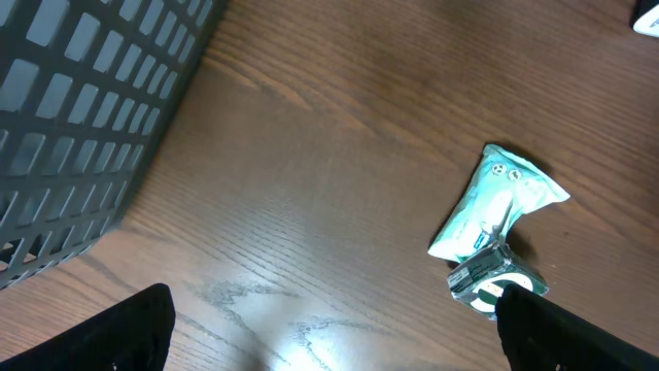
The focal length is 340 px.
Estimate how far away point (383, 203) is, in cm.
34.1
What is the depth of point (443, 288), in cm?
34.3
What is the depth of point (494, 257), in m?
0.295
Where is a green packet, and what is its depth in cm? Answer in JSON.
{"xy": [495, 268], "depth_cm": 28.9}
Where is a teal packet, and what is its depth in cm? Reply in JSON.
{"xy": [511, 190], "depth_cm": 31.0}
